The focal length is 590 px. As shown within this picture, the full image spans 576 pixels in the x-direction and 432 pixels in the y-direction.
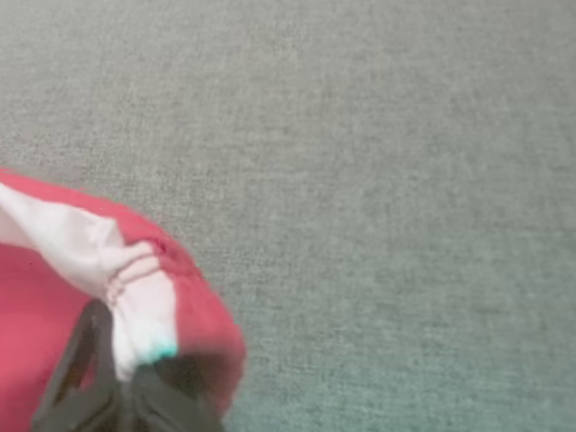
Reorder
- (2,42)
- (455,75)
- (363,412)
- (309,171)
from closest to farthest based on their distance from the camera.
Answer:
(363,412), (309,171), (455,75), (2,42)

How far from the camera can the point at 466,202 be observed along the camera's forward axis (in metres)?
0.16

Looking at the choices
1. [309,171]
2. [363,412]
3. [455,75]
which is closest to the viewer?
[363,412]

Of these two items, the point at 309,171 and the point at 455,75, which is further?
the point at 455,75

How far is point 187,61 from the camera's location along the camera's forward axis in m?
0.21

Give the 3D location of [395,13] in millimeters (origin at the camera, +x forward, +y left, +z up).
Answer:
(224, -34, 68)

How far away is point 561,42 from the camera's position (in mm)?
207

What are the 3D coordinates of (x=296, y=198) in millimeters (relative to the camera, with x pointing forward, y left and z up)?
(163, -2, 5)

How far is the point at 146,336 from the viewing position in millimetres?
85

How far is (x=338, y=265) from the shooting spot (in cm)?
14.8

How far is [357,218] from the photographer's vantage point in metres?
0.16

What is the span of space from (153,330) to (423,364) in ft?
0.22

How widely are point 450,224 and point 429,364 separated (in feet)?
0.13

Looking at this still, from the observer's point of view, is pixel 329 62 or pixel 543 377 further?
pixel 329 62

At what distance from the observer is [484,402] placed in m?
0.13

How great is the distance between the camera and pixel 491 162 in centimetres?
17.1

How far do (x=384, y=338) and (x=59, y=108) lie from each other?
13.1 cm

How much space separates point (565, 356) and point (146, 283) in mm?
89

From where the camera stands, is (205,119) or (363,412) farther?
(205,119)

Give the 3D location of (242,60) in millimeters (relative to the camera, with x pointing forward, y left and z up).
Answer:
(208, 16, 53)

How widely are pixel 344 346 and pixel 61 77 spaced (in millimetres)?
143

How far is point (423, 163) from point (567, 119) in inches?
1.59

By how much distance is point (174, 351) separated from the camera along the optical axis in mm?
83
